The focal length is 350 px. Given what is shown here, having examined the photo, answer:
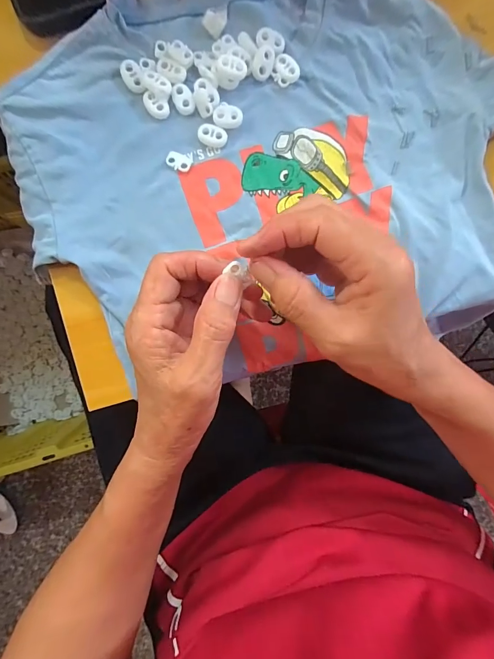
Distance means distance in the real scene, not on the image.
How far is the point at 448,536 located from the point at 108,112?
45.9 cm

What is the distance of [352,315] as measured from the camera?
183 mm

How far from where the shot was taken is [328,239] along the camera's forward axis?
17.3 cm

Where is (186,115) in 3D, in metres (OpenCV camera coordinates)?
(-0.047, -0.165, 0.269)

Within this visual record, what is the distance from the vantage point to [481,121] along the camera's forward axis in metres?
0.27

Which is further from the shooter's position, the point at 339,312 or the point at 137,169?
the point at 137,169

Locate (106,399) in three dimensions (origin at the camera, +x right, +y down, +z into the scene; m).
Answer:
(-0.111, 0.055, 0.276)

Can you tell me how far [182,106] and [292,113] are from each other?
0.279 ft

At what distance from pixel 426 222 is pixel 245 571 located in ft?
1.04

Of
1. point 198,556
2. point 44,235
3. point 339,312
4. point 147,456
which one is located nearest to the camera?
point 339,312

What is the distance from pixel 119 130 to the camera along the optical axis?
0.873 feet

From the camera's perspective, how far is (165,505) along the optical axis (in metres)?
0.25

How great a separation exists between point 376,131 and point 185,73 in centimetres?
15.5

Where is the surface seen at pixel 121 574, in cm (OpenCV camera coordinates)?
(-8.6, 16.8, 24.0)

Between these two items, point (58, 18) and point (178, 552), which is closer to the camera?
point (58, 18)

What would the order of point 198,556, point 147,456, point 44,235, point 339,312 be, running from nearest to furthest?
point 339,312, point 147,456, point 44,235, point 198,556

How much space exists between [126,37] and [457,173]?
0.900 ft

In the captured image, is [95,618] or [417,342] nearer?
[417,342]

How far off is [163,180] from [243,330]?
131 mm

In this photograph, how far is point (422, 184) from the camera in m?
0.28

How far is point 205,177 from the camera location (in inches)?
10.67

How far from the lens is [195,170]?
27.0 centimetres

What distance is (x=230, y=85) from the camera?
0.884ft
